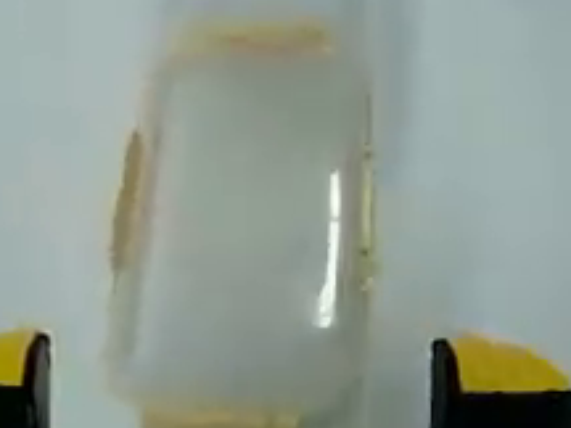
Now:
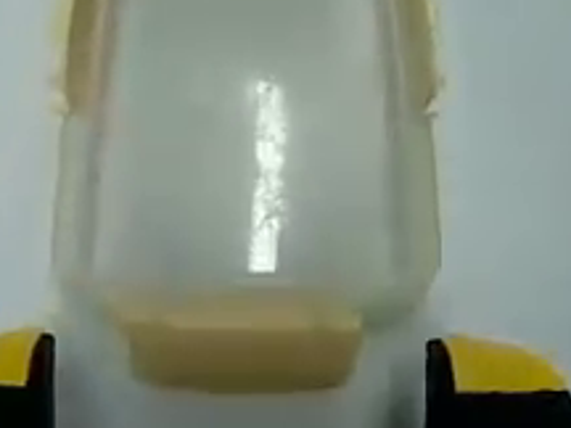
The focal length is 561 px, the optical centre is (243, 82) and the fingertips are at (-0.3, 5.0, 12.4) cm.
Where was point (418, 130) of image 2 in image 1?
[359, 295]
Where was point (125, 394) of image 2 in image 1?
out of view
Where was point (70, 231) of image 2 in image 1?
[110, 359]
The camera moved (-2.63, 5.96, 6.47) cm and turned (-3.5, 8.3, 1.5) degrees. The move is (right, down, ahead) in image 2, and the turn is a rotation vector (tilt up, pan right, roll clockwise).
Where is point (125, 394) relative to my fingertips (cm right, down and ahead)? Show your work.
Match in image 1: out of view, so can't triangulate
Depth: about 14.2 cm
Right of the camera: about -3.4 cm
Down from the camera: about 9.1 cm
From the fingertips = (right, down, depth) - fingertips = (-3.4, 9.1, 14.2) - (-0.3, 5.0, 12.4) = (-3.1, 4.1, 1.8) cm
Would closing now pinch that exact spot? no
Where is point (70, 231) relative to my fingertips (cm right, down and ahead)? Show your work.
Match in image 1: (110, 359)
Lens distortion: too large to triangulate
Depth: about 16.2 cm
Right of the camera: about -5.3 cm
Down from the camera: about 4.5 cm
From the fingertips = (right, down, depth) - fingertips = (-5.3, 4.5, 16.2) - (-0.3, 5.0, 12.4) = (-5.0, -0.5, 3.8) cm
Would closing now pinch that exact spot? no
